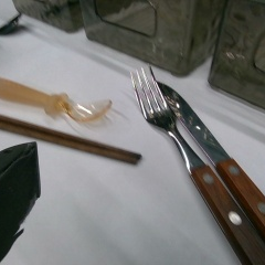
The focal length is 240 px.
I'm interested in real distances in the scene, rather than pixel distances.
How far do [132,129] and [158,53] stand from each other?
0.292 feet

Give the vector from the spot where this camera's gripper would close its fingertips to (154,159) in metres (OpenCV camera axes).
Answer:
(0.008, 0.012, 0.055)

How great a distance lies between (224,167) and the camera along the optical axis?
15.1 centimetres

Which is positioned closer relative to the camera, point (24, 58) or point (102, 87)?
point (102, 87)

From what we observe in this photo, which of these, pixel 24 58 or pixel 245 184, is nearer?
pixel 245 184

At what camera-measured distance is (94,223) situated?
0.14 metres

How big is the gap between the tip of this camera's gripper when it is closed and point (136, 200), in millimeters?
50

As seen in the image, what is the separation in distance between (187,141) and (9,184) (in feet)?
0.43

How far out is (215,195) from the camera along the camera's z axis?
5.42 inches

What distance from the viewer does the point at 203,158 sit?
0.542 ft

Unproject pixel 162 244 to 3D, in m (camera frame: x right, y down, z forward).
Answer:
(0.016, 0.060, 0.129)

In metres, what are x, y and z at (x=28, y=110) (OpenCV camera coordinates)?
(-0.093, -0.019, 0.213)

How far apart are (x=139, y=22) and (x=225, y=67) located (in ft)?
0.30

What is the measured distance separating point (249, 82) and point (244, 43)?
3.0 centimetres

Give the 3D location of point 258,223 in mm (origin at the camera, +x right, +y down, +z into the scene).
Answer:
(66, 48, 126)

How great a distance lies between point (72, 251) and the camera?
12.9cm

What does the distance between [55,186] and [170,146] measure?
84 mm

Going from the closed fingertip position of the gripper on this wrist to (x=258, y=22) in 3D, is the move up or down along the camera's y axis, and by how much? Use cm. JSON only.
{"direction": "up", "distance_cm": 7.9}

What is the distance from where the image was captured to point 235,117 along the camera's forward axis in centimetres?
19.1

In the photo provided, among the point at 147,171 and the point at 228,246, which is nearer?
the point at 228,246

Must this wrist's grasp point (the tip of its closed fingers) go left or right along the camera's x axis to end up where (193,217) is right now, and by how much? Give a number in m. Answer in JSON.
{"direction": "right", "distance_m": 0.028}

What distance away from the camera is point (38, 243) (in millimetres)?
133

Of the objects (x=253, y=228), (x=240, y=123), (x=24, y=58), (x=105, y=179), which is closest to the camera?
(x=253, y=228)

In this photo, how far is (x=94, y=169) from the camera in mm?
165

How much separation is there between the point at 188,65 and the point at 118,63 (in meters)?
0.07

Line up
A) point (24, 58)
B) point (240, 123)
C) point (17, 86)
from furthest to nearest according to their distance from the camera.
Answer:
point (24, 58) → point (17, 86) → point (240, 123)

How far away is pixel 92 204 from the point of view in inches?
5.80
